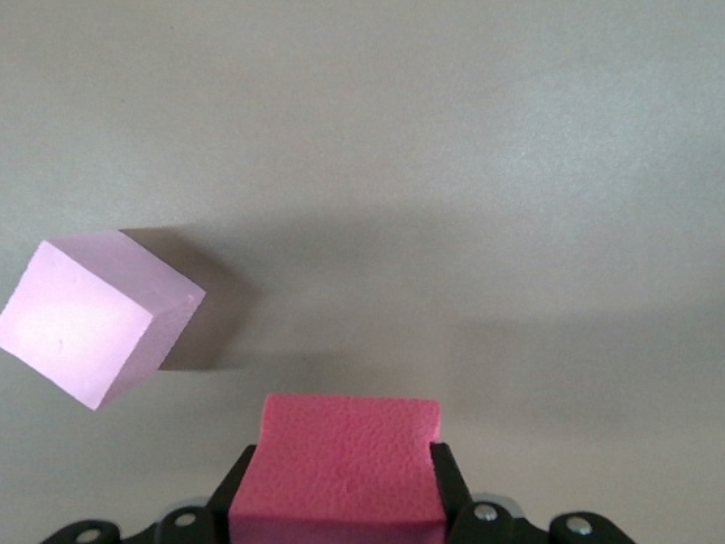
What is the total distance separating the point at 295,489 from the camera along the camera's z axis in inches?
4.94

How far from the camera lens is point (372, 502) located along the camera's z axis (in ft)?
0.40

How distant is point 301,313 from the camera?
0.941 feet

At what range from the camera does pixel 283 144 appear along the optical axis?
27.5cm

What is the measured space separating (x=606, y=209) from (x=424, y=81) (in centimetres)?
11.6

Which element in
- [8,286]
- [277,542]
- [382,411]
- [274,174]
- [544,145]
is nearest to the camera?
[277,542]

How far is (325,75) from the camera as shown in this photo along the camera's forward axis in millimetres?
267

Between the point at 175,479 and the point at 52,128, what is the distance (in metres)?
0.22

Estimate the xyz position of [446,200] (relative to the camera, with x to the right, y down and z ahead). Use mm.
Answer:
(45, -38, 268)

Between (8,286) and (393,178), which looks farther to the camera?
(8,286)

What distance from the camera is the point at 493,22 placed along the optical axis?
0.25m

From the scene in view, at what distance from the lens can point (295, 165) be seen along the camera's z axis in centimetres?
27.6

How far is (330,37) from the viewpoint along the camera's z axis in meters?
0.26

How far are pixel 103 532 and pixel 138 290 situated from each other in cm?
15.6

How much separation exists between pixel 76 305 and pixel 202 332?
0.07 m

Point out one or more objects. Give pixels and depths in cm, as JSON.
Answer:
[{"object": "pale pink block", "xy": [93, 317], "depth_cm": 23.8}, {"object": "hot-pink block", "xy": [343, 468], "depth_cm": 13.3}]

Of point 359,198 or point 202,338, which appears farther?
point 202,338

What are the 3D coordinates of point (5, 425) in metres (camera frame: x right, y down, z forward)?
(-0.225, 0.097, 0.322)
